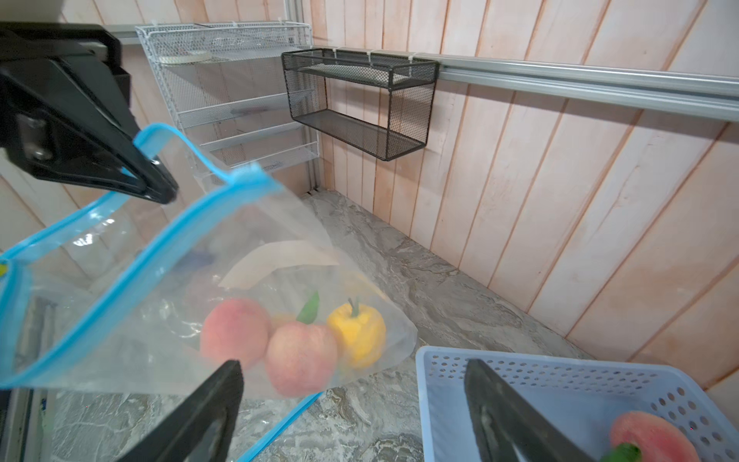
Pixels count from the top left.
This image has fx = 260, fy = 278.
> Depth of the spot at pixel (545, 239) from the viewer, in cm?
The spot at pixel (545, 239) sits about 43.5 cm away.
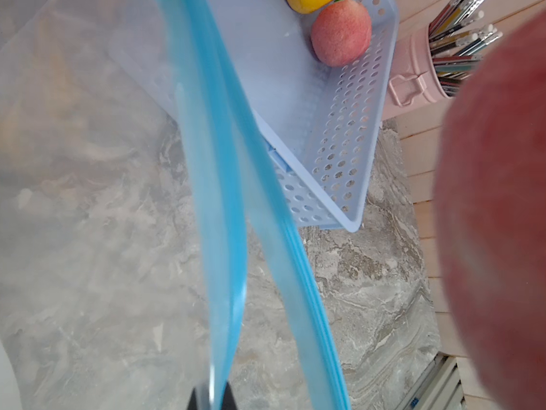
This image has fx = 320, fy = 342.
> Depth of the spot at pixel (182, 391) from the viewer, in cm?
The spot at pixel (182, 391) sits about 24.0 cm away.
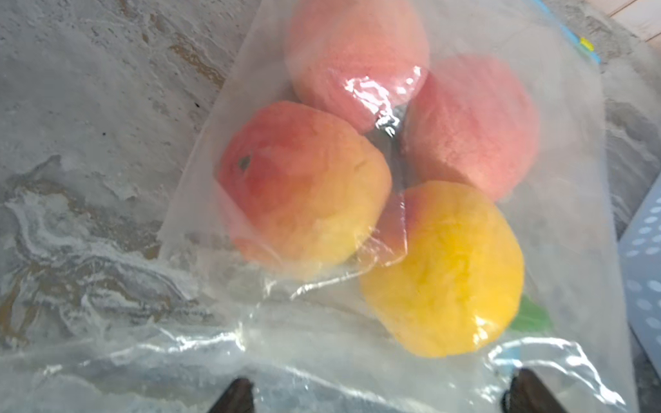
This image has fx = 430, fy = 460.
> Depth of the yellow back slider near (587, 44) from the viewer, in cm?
The yellow back slider near (587, 44) sits about 35.9 cm away.
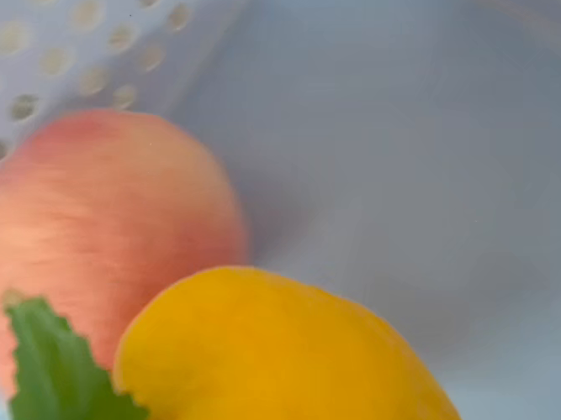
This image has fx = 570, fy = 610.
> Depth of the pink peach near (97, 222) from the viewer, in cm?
The pink peach near (97, 222) sits about 11.6 cm away.
